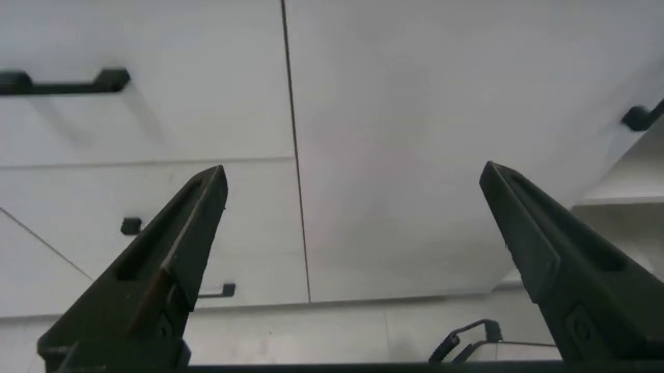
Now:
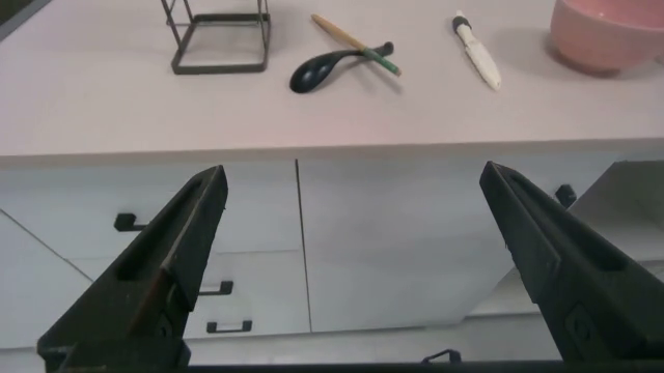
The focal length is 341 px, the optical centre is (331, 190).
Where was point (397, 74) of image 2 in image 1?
out of view
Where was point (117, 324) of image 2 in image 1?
on the gripper
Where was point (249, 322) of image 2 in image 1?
[231, 286]
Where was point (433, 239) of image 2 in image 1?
[482, 137]
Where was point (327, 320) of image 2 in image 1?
[329, 282]
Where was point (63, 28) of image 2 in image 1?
out of view
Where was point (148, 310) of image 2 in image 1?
on the gripper
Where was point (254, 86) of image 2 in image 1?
out of view
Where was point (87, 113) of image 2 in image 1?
out of view
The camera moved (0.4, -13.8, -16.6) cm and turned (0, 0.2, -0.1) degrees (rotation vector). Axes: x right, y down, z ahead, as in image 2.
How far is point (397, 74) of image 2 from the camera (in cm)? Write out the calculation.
Match in image 1: out of view, so can't triangulate
Depth by eye: about 39.5 cm
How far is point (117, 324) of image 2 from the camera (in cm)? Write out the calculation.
Match in image 1: it moves with the camera, so can't triangulate
Depth by eye: about 6.7 cm
